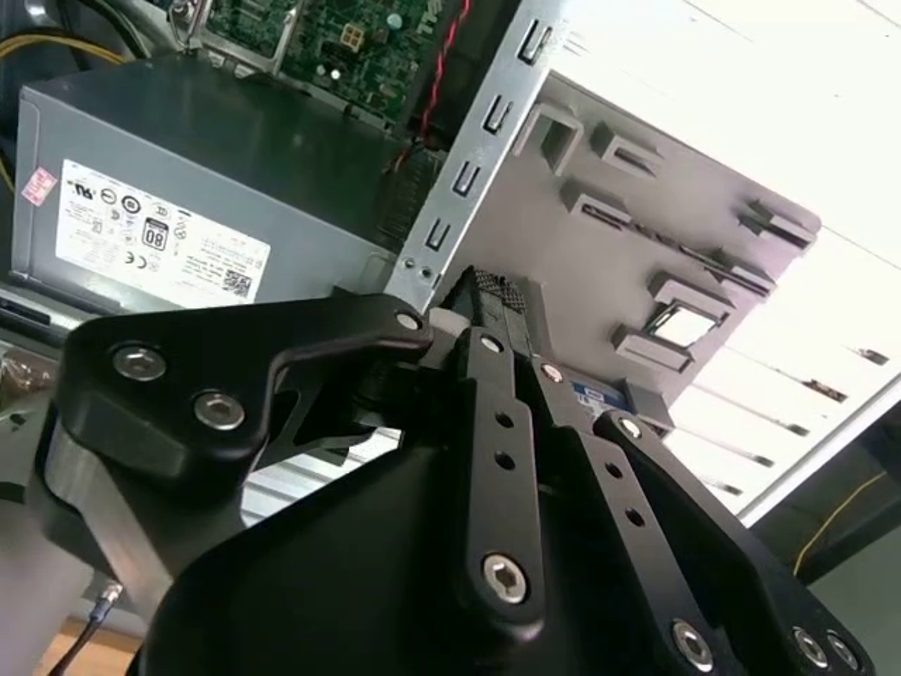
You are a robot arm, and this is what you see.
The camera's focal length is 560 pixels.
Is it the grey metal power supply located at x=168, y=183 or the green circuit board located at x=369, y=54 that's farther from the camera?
green circuit board
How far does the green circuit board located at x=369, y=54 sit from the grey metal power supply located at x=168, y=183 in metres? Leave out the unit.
0.152
